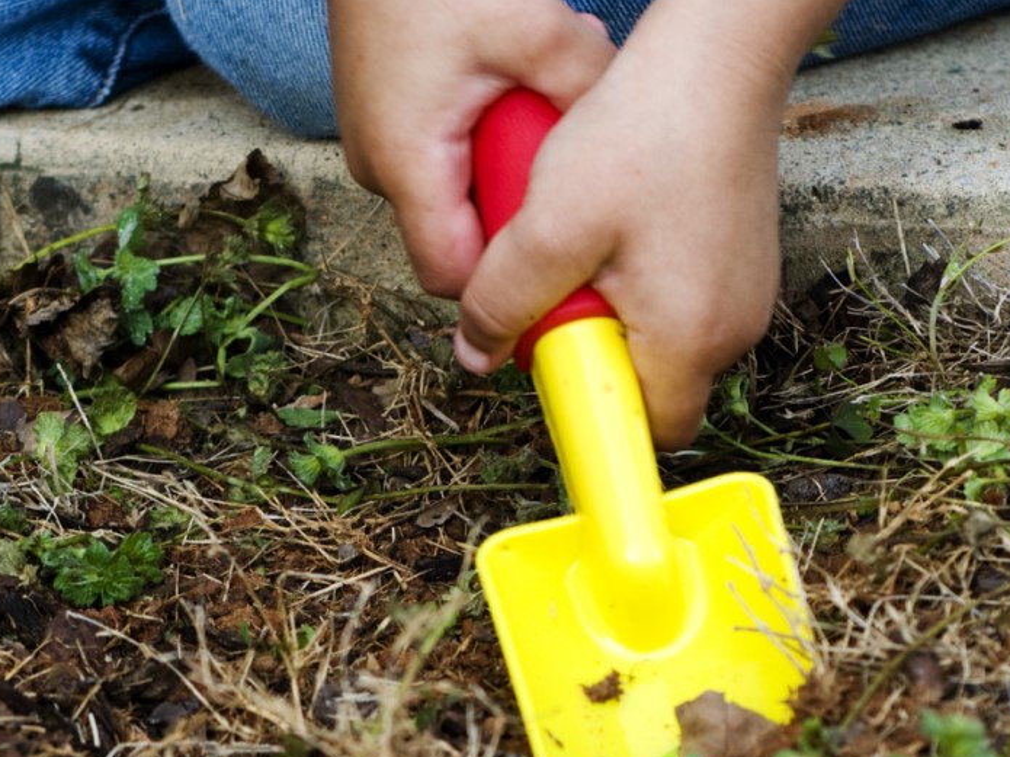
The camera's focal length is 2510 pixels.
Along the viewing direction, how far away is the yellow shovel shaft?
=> Approx. 0.615m.
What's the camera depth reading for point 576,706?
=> Approx. 0.607m.
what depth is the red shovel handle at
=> Approx. 0.629m.
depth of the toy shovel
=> Approx. 0.611m.
